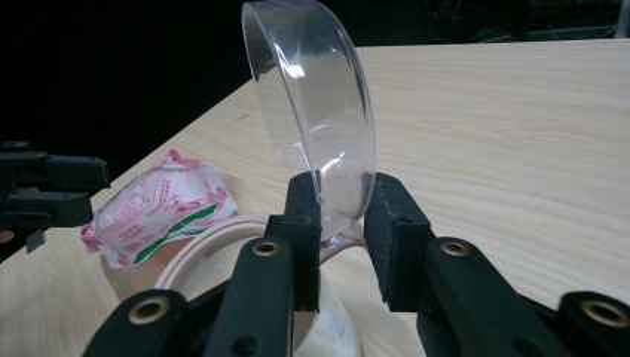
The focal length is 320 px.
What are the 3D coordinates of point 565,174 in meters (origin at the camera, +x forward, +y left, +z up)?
(0.227, -0.177, 0.002)

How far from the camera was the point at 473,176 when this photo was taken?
0.254 metres

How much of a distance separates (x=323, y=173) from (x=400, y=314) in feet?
0.489

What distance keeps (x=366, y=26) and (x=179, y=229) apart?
56.98 inches

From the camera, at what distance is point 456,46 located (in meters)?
0.422

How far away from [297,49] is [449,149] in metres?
0.247

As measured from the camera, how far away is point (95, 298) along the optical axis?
1.003ft

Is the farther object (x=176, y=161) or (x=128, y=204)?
(x=176, y=161)

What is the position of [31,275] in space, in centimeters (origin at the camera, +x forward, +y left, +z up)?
(37.2, 32.8, -11.3)

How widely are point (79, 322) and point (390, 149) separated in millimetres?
328

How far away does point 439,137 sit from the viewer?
301 millimetres

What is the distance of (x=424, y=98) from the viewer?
358mm

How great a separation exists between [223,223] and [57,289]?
0.295 metres

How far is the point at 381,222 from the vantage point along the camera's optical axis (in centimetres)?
8.7

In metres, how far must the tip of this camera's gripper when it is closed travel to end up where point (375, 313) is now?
0.122

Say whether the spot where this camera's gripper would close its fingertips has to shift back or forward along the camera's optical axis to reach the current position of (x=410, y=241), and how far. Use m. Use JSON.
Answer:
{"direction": "back", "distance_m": 0.035}

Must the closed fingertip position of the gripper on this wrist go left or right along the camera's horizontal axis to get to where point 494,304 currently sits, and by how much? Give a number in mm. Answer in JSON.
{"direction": "right", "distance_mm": 22}

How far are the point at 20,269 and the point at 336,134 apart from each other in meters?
0.496

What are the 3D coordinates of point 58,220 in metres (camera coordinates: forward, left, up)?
(0.202, 0.161, -0.027)

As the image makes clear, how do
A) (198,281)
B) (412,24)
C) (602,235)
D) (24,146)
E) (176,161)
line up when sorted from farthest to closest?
(412,24) > (176,161) > (24,146) > (602,235) > (198,281)

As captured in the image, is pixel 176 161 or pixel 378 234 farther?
pixel 176 161

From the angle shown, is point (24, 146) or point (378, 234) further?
point (24, 146)

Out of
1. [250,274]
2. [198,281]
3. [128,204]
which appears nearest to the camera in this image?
[250,274]

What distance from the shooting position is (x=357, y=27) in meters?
1.489

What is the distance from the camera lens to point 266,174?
1.164 ft

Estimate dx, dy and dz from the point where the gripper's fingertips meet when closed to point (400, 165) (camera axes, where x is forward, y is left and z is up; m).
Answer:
(0.179, -0.069, 0.018)

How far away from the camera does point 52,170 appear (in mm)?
239
